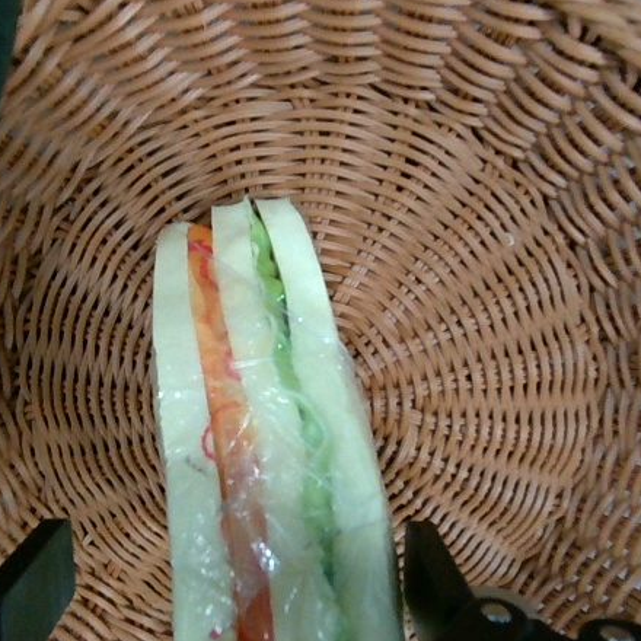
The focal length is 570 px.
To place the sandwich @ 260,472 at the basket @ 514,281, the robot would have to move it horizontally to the right in the image.
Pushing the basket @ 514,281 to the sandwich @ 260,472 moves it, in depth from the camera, closer
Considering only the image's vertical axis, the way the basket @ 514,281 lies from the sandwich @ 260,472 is up.
